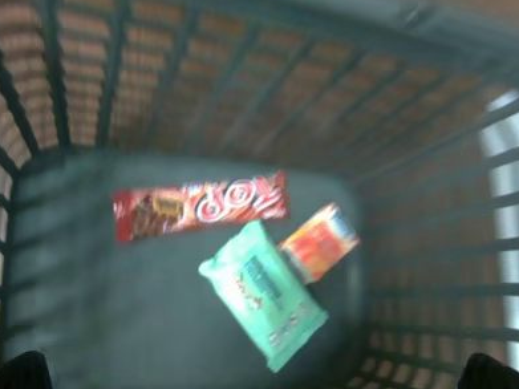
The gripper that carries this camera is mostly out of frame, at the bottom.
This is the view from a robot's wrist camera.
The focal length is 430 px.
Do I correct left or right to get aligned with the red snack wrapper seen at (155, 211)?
Left.
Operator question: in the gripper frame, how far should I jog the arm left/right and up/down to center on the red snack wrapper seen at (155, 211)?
Left 8.9cm; down 9.4cm.
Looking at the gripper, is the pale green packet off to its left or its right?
Right.
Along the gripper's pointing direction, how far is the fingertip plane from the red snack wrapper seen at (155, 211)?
29.8cm.
